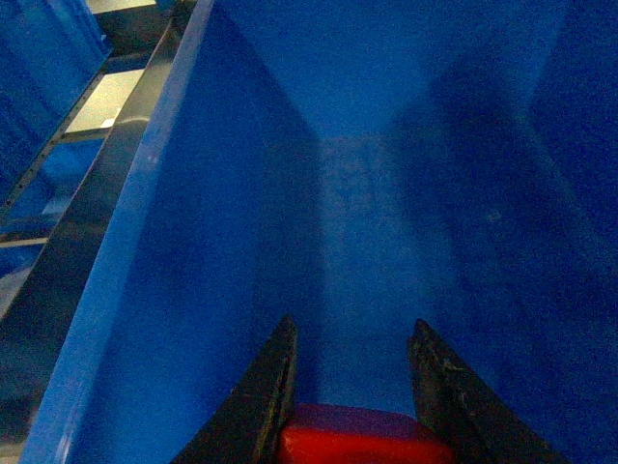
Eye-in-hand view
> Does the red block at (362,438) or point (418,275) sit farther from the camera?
point (418,275)
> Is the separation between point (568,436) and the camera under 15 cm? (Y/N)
N
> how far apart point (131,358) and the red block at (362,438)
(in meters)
About 0.124 m, straight-line.
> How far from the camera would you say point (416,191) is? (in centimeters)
About 38.9 cm.
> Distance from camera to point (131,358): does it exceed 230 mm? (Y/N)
N
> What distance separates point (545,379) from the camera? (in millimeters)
Close to 271 mm.
